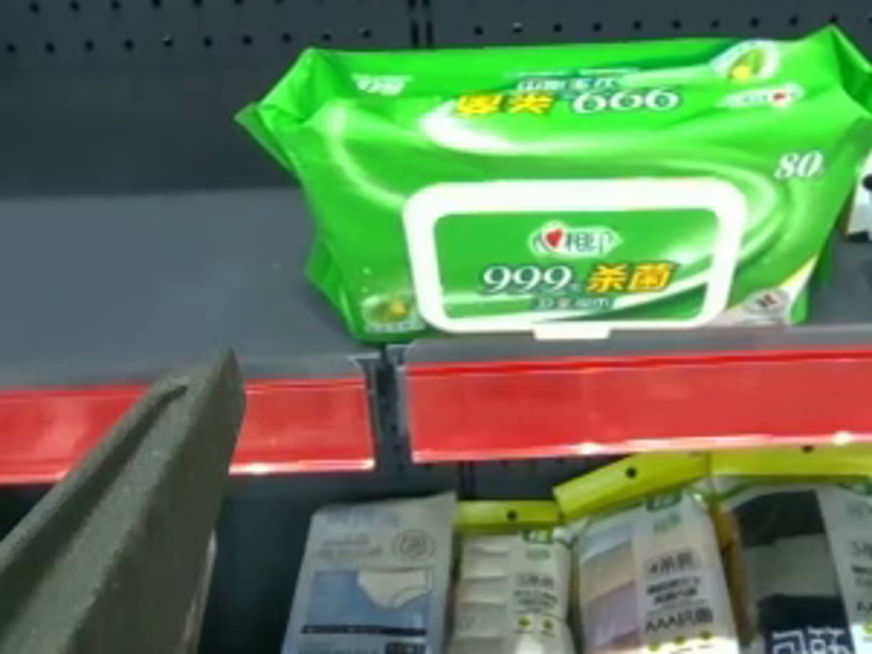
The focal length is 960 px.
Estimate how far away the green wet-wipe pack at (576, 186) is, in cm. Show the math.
Physical span ≈ 18.5 cm
Endpoints: (309, 199), (859, 174)
Span in pixels = sqrt((859 - 309)^2 + (199 - 174)^2) = 551 px
Depth = focal length * physical span / span in pixels = 960 * 18.5 / 551 = 32.2 cm
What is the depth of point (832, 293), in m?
0.399
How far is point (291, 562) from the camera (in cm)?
80.2
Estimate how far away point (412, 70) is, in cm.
33.4
